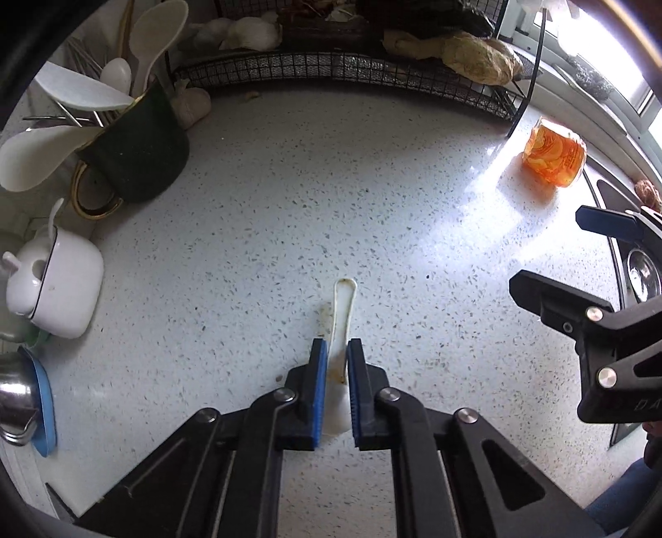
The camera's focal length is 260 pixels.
How far is it from the spot at pixel x=279, y=186 over to the spot at pixel x=418, y=428, in cm? Round it. Digits only.
17
Is the spot at pixel x=373, y=135 located more distant from the camera compared to the spot at pixel x=238, y=357?
yes
Estimate how far the spot at pixel x=389, y=138 lies from the spot at pixel x=459, y=135 in the physical scene. Answer in cm. Round it. Digits only.
7
How far does the spot at pixel x=491, y=451 sit from the spot at pixel x=238, y=357, in cm? Round it. Digits only.
13
Which one is farther, camera-wise: the spot at pixel x=279, y=186 or the spot at pixel x=491, y=451?
spot at pixel x=279, y=186
Estimate the camera's range to the spot at pixel x=389, y=138. Answer in cm. Round it. Digits only.
19
From where the camera stands, is the spot at pixel x=418, y=428 or the spot at pixel x=459, y=135 closer?
spot at pixel x=418, y=428
